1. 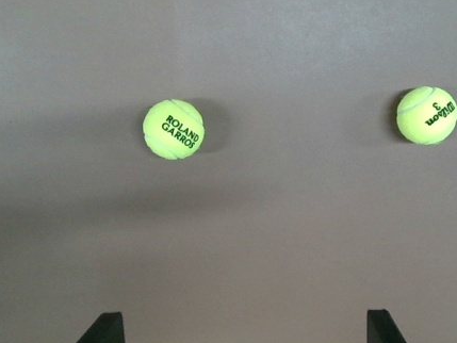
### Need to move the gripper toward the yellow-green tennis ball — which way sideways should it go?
right

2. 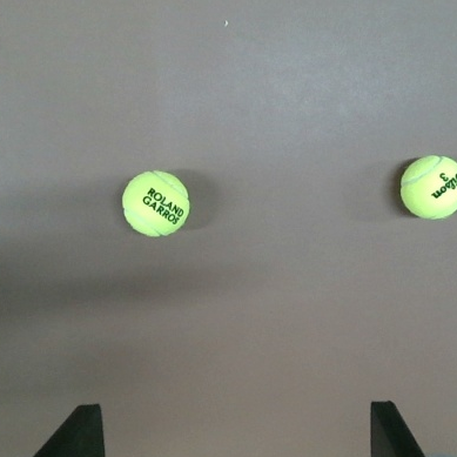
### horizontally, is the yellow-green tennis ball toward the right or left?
right

